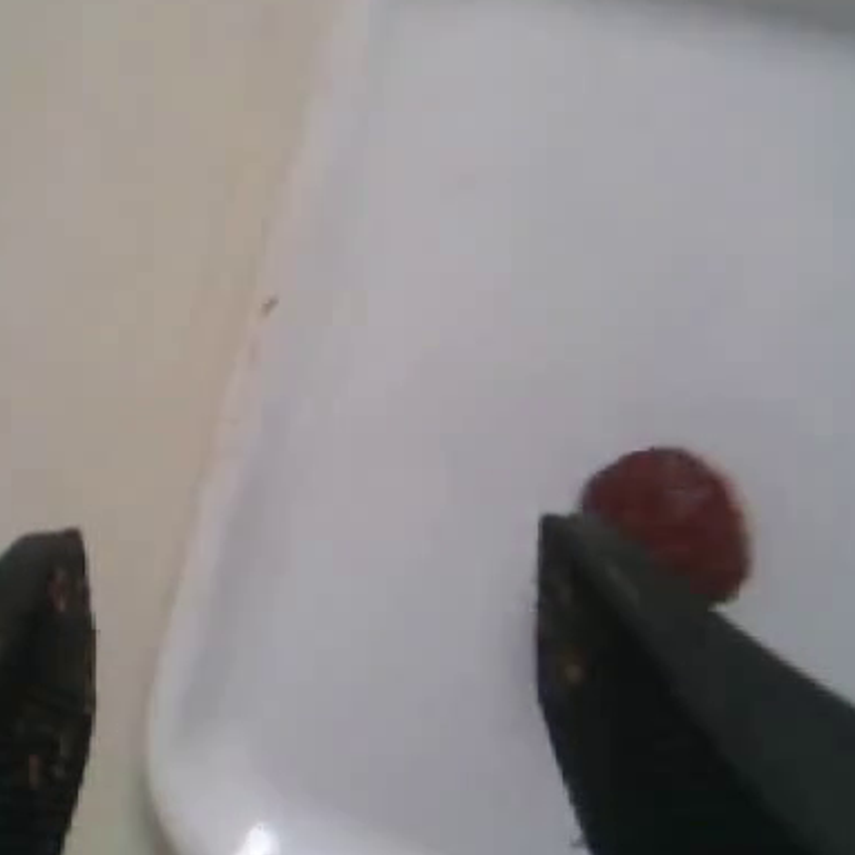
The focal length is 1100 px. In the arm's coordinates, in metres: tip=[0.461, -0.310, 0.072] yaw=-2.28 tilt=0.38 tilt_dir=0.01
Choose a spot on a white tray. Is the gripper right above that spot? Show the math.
White tray: pixel (650, 177)
Where the gripper would land: (423, 449)
Error right in the image ≈ 0.039 m
Error up in the image ≈ 0.049 m
Image right, in the arm's axes = (cos(yaw), sin(yaw)) = (cos(-2.28), sin(-2.28)) = (-0.651, -0.759)
Image up, in the arm's axes = (-sin(yaw), cos(yaw)) = (0.759, -0.651)
Move = error right × image right + error up × image up = 0.039 × (-0.651, -0.759) + 0.049 × (0.759, -0.651) = (0.012, -0.061) m
Goal = tip + move = (0.461, -0.310) + (0.012, -0.061) = (0.473, -0.371) m
Distance to move = √(0.012² + (-0.061)²) = 0.062 m
Lined up (within 0.02 m)? 0.062 ≥ 0.02, so no
